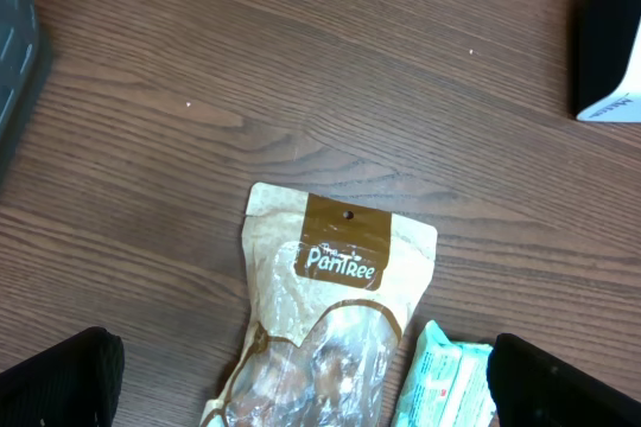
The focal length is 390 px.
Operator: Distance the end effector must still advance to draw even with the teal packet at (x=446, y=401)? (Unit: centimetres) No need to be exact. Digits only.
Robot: 13
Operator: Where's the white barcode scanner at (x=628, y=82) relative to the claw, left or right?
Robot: right
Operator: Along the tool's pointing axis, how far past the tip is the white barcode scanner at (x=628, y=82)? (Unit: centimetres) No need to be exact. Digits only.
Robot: 22
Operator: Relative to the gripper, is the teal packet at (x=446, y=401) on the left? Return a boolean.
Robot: false
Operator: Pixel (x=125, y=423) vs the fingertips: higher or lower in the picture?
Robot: lower
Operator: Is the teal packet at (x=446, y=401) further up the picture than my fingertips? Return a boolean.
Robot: false
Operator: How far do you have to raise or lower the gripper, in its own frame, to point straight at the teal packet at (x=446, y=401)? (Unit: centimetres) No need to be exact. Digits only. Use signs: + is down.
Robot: 18
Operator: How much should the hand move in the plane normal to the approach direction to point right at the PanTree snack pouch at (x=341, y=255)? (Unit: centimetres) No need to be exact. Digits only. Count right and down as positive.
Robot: (3, 8)
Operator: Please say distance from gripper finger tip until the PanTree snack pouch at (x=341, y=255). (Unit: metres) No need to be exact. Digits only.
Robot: 0.19
